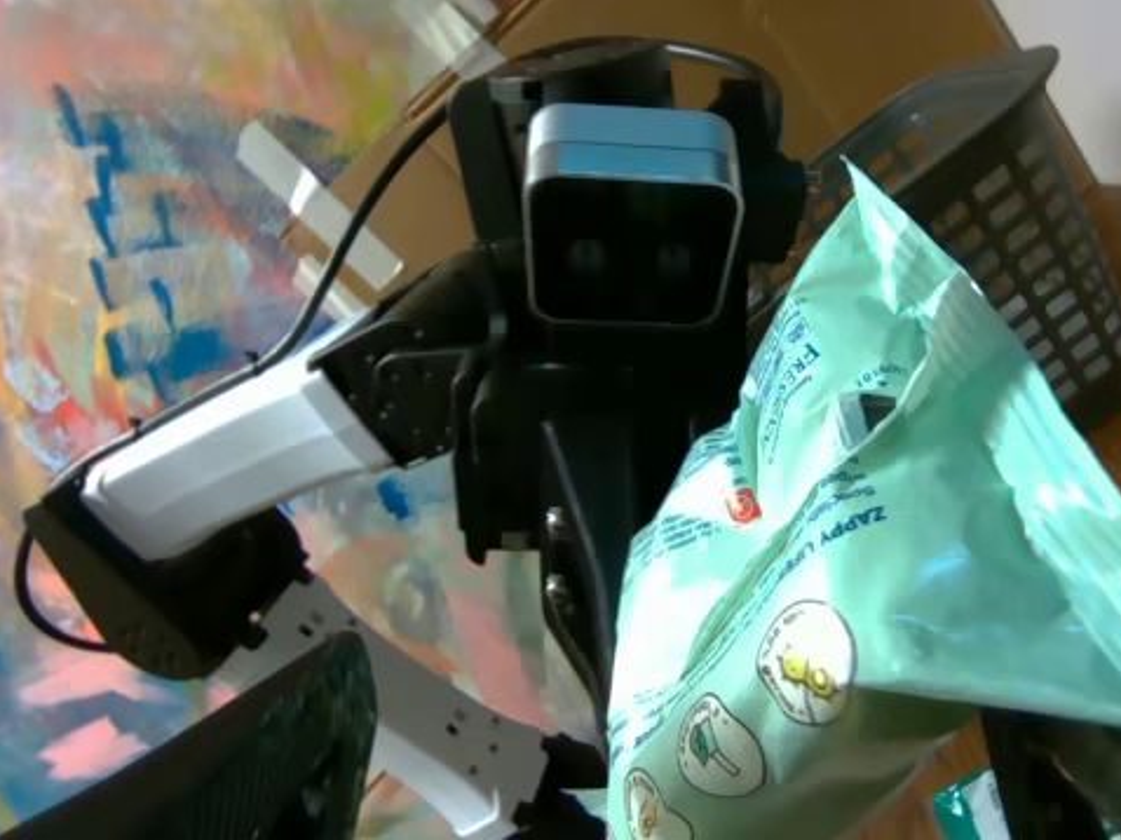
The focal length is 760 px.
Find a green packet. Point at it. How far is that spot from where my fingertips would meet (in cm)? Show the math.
Where the fingertips would meet: at (662, 694), depth ≈ 9.5 cm
Green packet: at (901, 568), depth ≈ 7.4 cm
Ahead = object depth − fingertip depth = 7.4 − 9.5 = -2.1 cm
Right of the fingertips ≈ 2.4 cm
Down from the fingertips ≈ -2.0 cm
Total distance = √(ahead² + right² + down²) = √((-2.1)² + 2.4² + (-2.0)²) = 3.8 cm
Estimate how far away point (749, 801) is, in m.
0.086
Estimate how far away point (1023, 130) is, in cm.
52.0
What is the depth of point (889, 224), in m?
0.105
